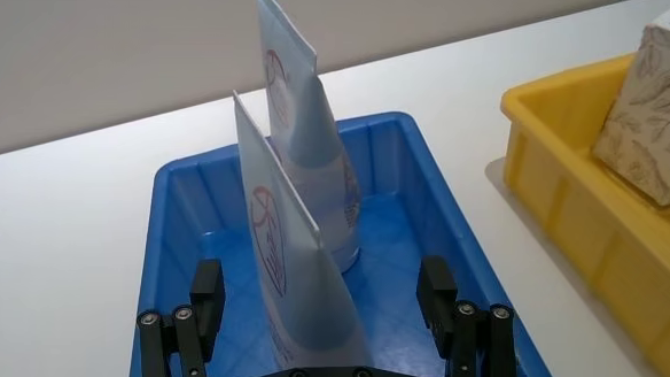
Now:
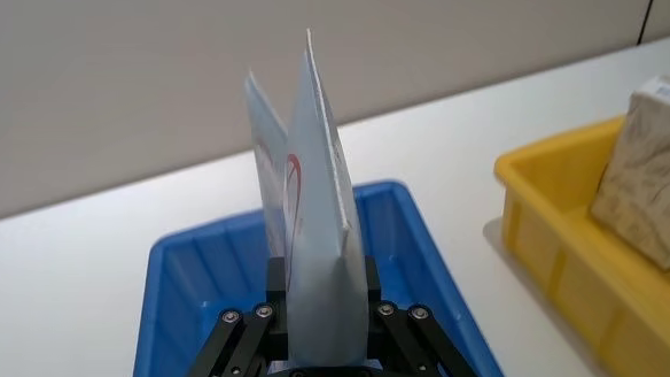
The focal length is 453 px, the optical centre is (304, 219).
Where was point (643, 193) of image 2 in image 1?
[647, 130]
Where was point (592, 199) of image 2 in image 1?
[595, 139]
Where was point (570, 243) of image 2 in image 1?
[573, 171]
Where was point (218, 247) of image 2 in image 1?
[221, 172]
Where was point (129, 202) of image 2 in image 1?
[130, 136]
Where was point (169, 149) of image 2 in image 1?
[171, 83]
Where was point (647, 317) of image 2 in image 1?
[643, 239]
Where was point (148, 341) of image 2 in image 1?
[154, 257]
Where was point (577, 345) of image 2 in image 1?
[571, 276]
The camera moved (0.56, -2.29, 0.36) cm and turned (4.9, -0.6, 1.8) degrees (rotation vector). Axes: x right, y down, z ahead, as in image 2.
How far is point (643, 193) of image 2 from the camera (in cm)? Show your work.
In image 1: (647, 130)
Lens distortion: small
With the camera's turn undone = (647, 130) rotated by (-4.9, 0.6, -1.8) degrees = (647, 158)
Shift in y = 158 - 193 = -35 px
Pixels from centre = 158 - 219 = -61 px
Depth = (focal length * move down - pixels from centre * move ahead) / shift = (453 * (-2.29) - (-61) * 0.36) / (-35) = (-1037.37 - (-21.96)) / (-35) = -1015.41 / (-35) = 29.0 cm
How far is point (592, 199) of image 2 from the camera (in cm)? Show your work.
In image 1: (595, 139)
Lens distortion: small
With the camera's turn undone = (595, 139) rotated by (-4.9, 0.6, -1.8) degrees = (596, 169)
Shift in y = 169 - 199 = -30 px
Pixels from centre = 169 - 219 = -50 px
Depth = (focal length * move down - pixels from centre * move ahead) / shift = (453 * (-2.29) - (-50) * 0.36) / (-30) = (-1037.37 - (-18)) / (-30) = -1019.37 / (-30) = 34.0 cm
